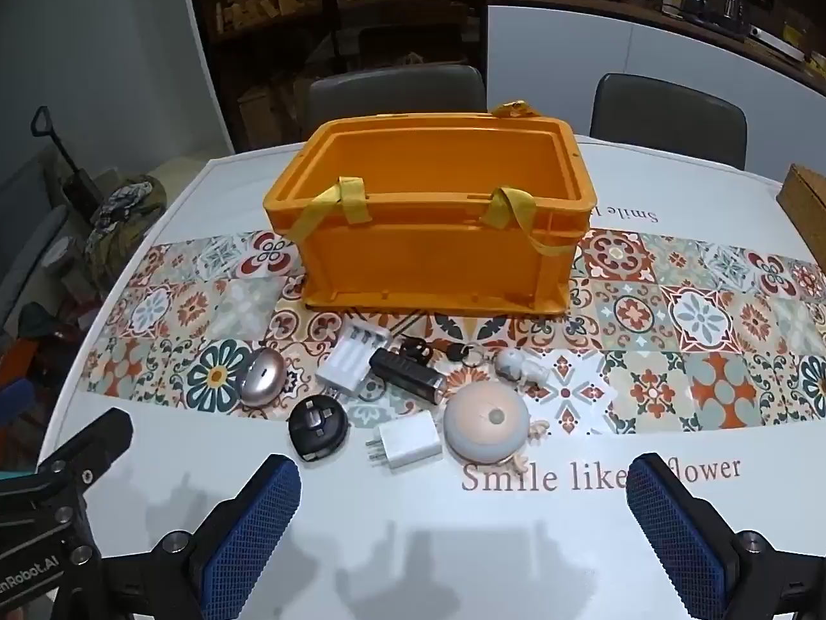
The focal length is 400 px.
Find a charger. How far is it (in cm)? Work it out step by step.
Location: (405, 440)
Opposite edges: (395, 419), (410, 462)
Apparent size = √((410 - 395)² + (462 - 419)²) = 46 px
True size ≈ 3.8 cm
Depth = focal length · true size / apparent size = 400 · 3.8 / 46 = 33.0 cm
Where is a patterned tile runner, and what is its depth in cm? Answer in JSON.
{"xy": [675, 334], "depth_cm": 40.4}
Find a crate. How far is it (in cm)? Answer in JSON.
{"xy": [451, 212], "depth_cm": 31.4}
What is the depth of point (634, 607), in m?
0.250
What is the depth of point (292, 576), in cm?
26.9
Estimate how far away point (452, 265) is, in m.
0.374
